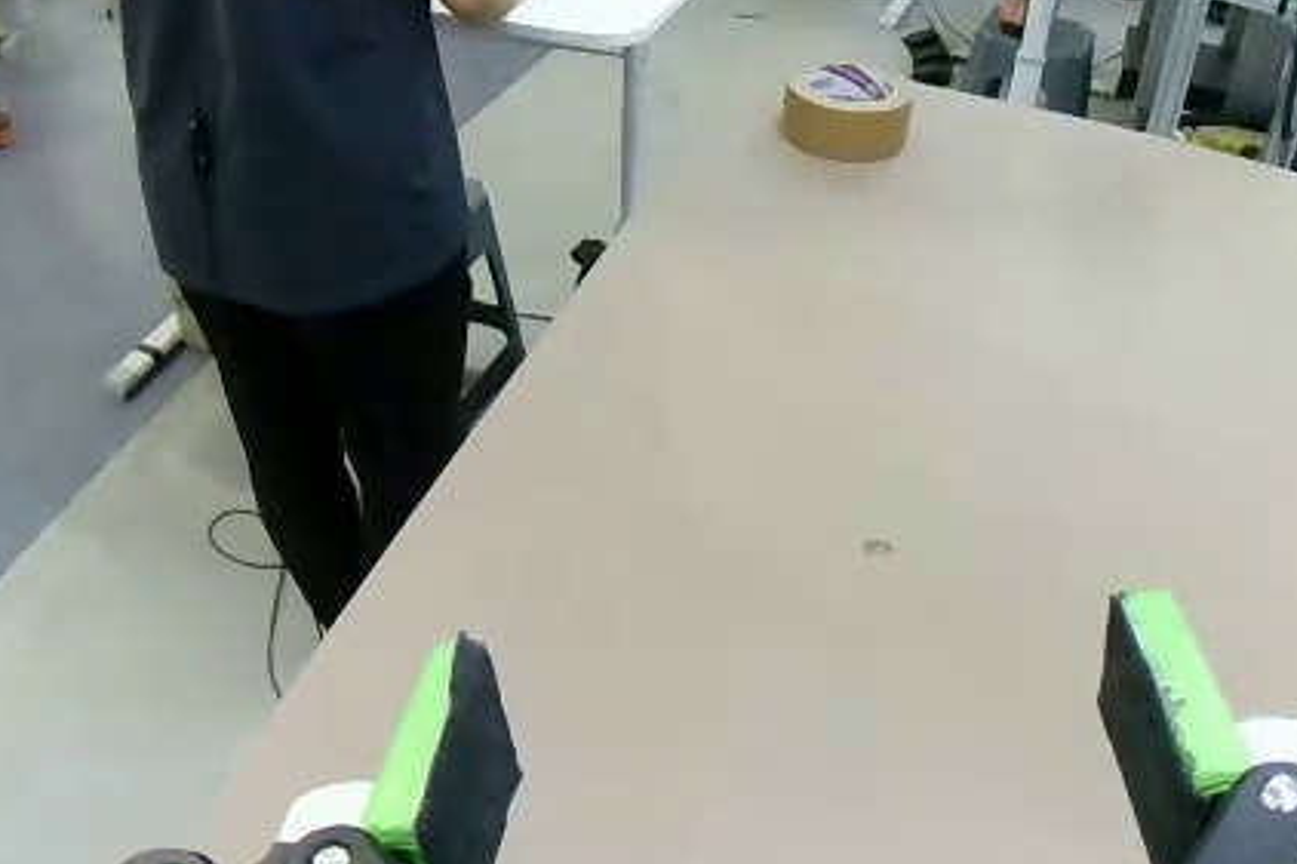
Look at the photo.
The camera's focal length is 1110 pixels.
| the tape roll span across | 0.108 m. |
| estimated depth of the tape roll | 0.892 m. |
